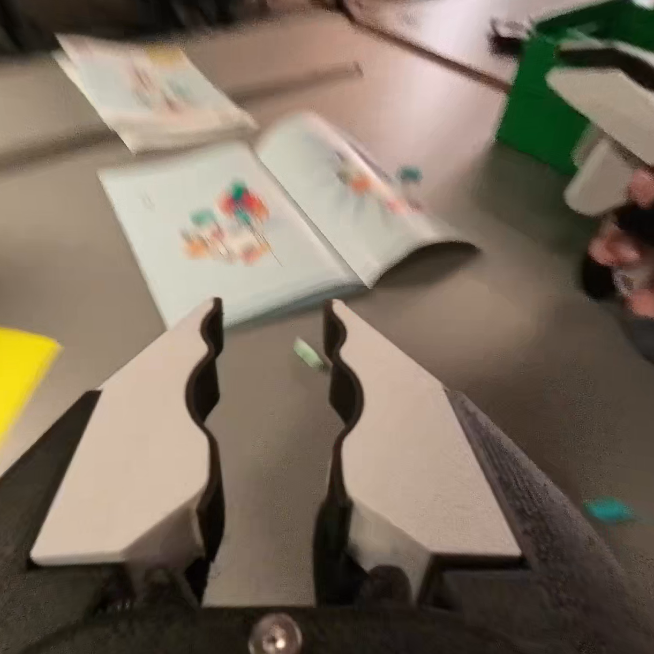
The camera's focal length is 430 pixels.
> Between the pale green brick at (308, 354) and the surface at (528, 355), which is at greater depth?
the surface at (528, 355)
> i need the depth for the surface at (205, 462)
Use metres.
0.074 meters
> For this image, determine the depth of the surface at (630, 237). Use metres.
0.272 meters
